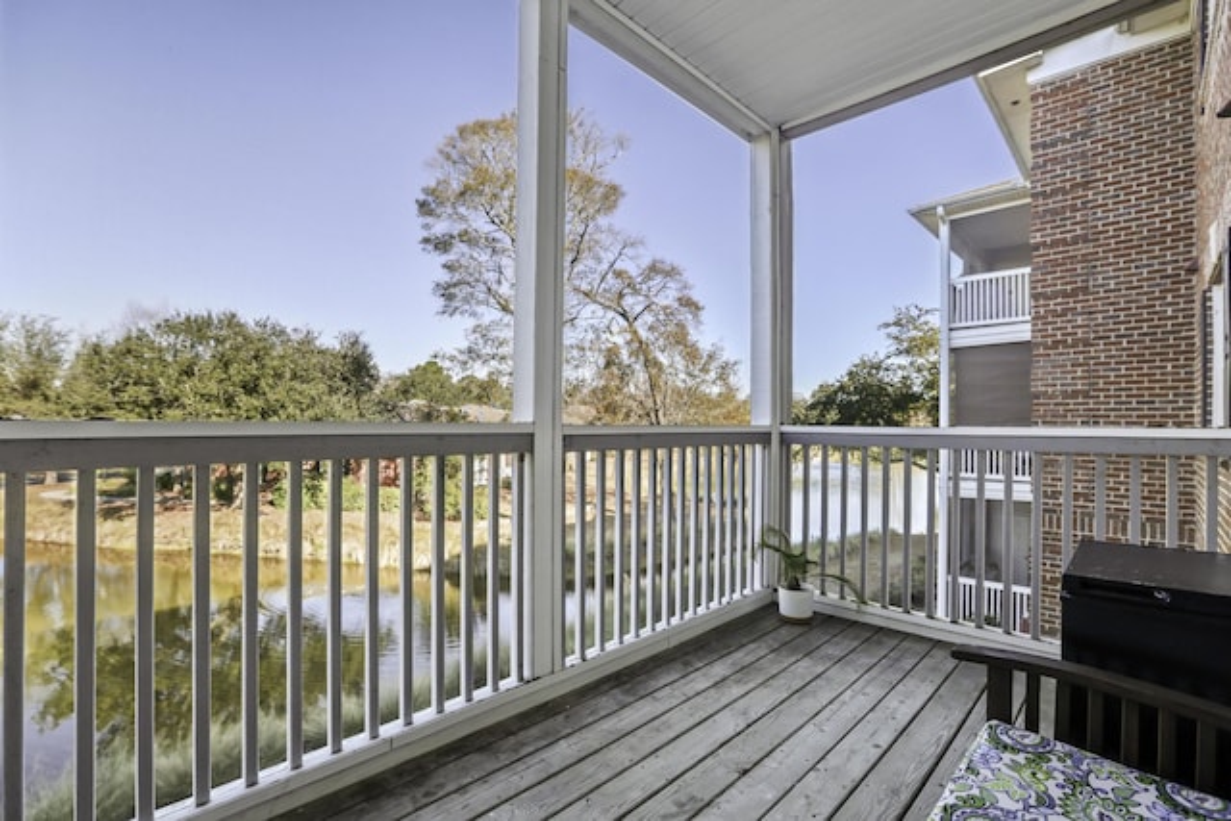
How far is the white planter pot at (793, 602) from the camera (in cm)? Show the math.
Edge pixels: (777, 604), (814, 604)
Physical size ≈ 20.6 cm
Size in pixels = 814 - 777 = 37 px
Focal length ≈ 600 px
Distance = focal length · physical size / size in pixels = 600 · 20.6 / 37 = 334.1 cm
